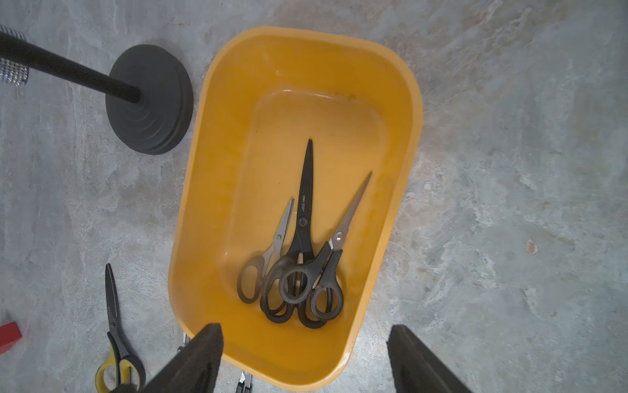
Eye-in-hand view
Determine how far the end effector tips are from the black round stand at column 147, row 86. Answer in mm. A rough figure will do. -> 293 millimeters.
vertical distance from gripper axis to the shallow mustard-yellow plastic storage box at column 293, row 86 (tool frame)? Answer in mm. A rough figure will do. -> Up by 91 millimeters.
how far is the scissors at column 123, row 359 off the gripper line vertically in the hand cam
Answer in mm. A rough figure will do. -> Down by 215 millimeters.
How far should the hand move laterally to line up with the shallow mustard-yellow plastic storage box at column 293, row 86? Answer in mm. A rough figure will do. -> Left by 13 millimeters.
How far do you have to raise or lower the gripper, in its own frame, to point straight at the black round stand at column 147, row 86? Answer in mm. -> Up by 91 millimeters.
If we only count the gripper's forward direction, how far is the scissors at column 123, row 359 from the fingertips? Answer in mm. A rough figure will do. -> 116 millimeters.
